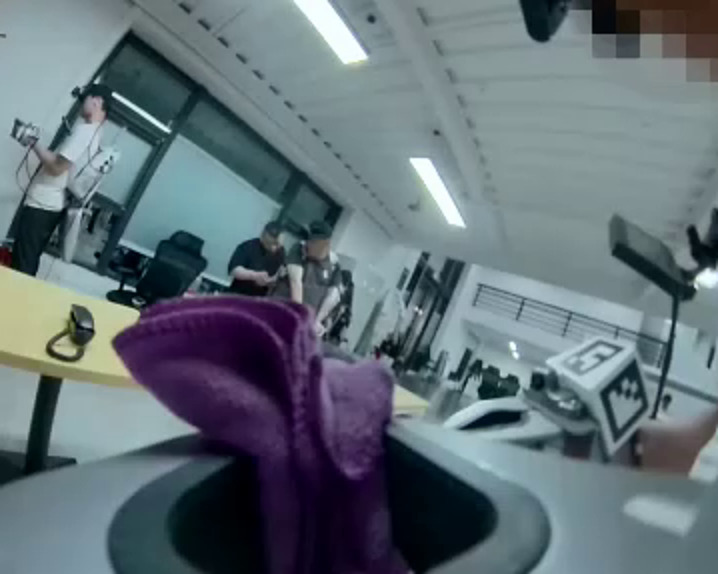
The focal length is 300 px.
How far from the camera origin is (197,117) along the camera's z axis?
237.8cm

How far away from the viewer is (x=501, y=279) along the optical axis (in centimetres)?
478.7

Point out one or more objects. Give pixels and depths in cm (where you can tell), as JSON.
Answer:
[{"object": "cloth", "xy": [287, 459]}, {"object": "telephone", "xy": [77, 321], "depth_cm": 49.7}]

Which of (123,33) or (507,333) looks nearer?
(123,33)

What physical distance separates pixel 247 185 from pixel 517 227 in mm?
2949

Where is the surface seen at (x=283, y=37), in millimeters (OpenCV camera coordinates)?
(-507, -1858, 1771)

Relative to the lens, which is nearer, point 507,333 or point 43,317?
point 43,317

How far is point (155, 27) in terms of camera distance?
154.2 cm

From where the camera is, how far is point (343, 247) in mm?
3877

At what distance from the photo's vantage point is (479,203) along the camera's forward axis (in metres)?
2.779

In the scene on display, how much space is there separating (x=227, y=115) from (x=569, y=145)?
9.824 feet

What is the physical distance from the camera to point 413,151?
2.679m

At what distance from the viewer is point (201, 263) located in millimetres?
2212

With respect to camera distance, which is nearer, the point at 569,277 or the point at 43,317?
the point at 43,317

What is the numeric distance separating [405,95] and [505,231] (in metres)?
1.961

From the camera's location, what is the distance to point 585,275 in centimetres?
323.4

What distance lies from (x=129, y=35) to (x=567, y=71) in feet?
10.502

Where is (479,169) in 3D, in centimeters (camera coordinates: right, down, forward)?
(102.7, -97.9, 238.7)
